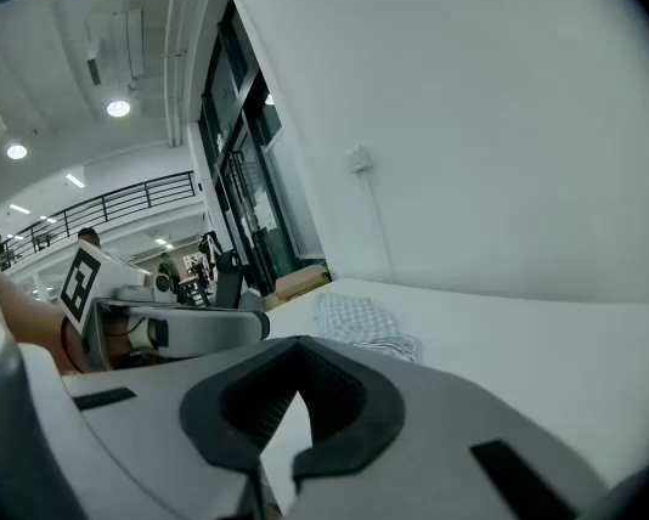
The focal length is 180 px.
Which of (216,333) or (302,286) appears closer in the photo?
(216,333)

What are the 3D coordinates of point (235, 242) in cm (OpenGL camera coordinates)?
(-190.6, 36.8, -361.4)

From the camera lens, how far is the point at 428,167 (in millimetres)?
498

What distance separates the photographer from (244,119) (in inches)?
62.29

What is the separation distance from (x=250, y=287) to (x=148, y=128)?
466.7 centimetres

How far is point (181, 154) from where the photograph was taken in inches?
135.96

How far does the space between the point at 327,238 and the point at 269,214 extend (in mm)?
1302

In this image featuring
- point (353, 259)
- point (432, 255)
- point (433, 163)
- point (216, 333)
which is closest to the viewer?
point (216, 333)

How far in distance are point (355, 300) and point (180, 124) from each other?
5404 mm

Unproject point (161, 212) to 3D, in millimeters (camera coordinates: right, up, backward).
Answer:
(-3812, 1101, -3224)

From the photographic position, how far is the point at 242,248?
3.402m

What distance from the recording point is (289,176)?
5.190ft

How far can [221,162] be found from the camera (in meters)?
2.471

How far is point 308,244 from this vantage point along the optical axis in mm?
1746

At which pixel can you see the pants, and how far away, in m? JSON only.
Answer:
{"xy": [366, 323], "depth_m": 0.463}

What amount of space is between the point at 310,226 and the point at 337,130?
38.60 inches

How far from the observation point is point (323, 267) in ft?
3.358

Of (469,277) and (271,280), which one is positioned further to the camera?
(271,280)
